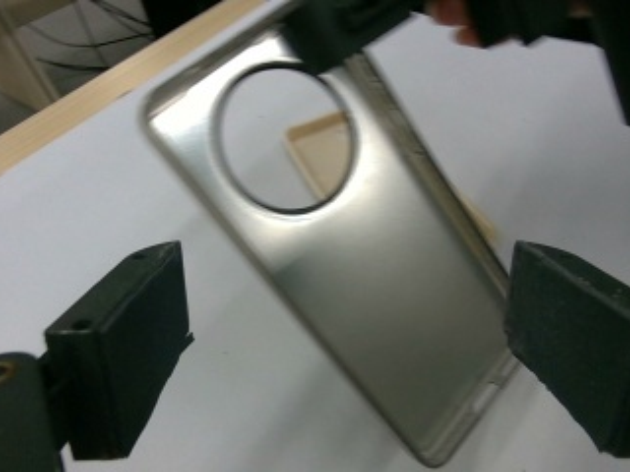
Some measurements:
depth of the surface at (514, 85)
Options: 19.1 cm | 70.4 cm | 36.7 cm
36.7 cm
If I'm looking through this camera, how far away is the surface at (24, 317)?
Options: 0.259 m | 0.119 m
0.259 m
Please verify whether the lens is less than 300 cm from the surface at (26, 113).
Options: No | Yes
Yes
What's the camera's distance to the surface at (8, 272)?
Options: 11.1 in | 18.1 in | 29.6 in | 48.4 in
11.1 in
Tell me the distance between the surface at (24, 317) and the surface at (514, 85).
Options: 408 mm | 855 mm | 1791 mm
408 mm
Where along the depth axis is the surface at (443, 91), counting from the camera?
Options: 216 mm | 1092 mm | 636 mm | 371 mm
371 mm
